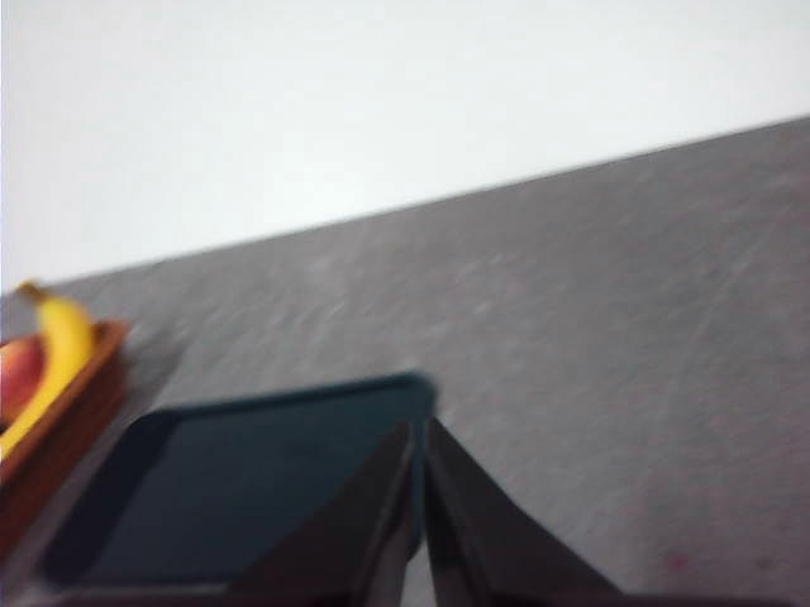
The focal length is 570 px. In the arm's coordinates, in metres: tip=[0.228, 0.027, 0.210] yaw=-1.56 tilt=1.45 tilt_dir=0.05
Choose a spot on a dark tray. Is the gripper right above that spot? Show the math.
Dark tray: at (241, 492)
Going straight down, the gripper lands: below the image
Gap right in the image: about -0.184 m
Gap up in the image: about 0.190 m
Image right, in the arm's axes = (cos(yaw), sin(yaw)) = (cos(-1.56), sin(-1.56)) = (0.011, -1.000)
Image up, in the arm's axes = (-sin(yaw), cos(yaw)) = (1.000, 0.011)
Move = gap right * image right + gap up * image up = -0.184 * (0.011, -1.000) + 0.190 * (1.000, 0.011) = (0.188, 0.186) m
Target = tip + move = (0.228, 0.027) + (0.188, 0.186) = (0.416, 0.213) m
Distance to move = sqrt(0.188^2 + 0.186^2) = 0.264 m
Lined up (within 0.02 m)? 0.264 >= 0.02, so no
